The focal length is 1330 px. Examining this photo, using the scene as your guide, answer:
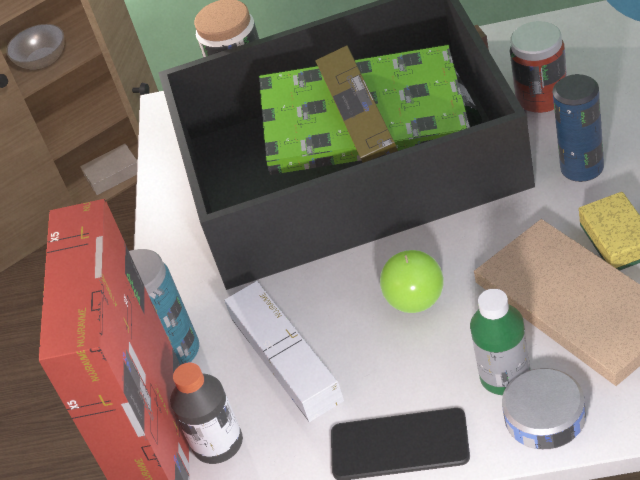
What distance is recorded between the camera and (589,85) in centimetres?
154.5

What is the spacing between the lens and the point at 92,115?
288.8cm

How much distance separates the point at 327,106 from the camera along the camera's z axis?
165.3 cm

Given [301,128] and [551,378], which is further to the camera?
[301,128]

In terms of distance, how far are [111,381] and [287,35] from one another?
67.4 cm

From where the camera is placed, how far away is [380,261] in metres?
1.607

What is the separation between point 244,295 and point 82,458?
1049mm

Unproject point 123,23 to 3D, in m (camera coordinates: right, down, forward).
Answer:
(-0.361, -0.397, 2.446)

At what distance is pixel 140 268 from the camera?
4.815 feet

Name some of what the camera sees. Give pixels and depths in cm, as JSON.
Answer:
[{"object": "box", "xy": [356, 105], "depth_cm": 160.8}, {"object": "phone", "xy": [399, 444], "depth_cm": 141.3}]

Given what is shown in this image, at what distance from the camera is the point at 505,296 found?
136.6 cm

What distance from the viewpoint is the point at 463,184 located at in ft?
5.266

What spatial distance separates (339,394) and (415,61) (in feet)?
1.535

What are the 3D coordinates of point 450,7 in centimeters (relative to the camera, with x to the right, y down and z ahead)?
(17.1, -30.4, 174.4)

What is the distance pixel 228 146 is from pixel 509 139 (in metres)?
0.416

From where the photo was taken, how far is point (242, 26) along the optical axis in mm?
1756

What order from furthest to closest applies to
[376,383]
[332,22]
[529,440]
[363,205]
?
[332,22] → [363,205] → [376,383] → [529,440]

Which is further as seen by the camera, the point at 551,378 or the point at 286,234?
the point at 286,234
